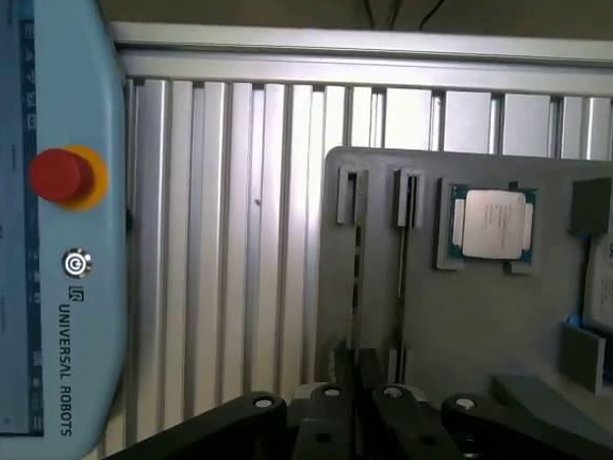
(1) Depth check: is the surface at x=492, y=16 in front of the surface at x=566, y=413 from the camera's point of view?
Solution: no
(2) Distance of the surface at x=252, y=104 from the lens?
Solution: 285 millimeters
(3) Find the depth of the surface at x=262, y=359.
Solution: 285 millimeters
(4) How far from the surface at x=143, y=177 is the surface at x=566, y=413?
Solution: 289 millimeters
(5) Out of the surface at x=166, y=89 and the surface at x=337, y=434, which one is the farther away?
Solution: the surface at x=166, y=89
